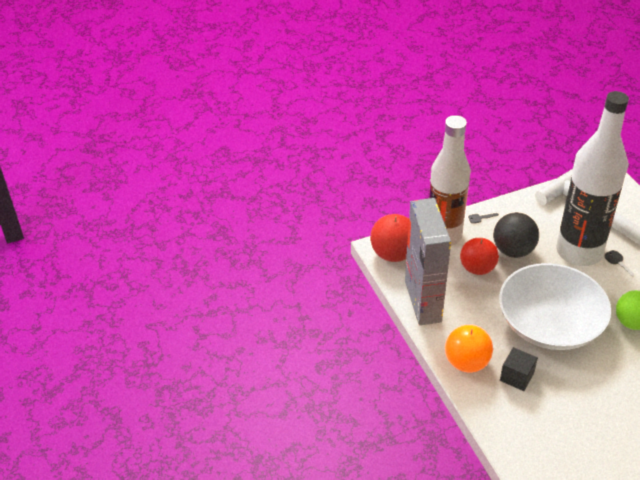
Prompt: From this vantage point, how far off is the bowl at (x=554, y=306)?
Response: 144 cm.

Prompt: From this vantage point, how far off is the spot at (x=155, y=235)?
Response: 244 cm.

Prompt: From this vantage point, how far off is the bottle at (x=595, y=188)?
Response: 139 cm.

Prompt: From this vantage point, how far off is the box at (x=427, y=261)?
Response: 133 cm.

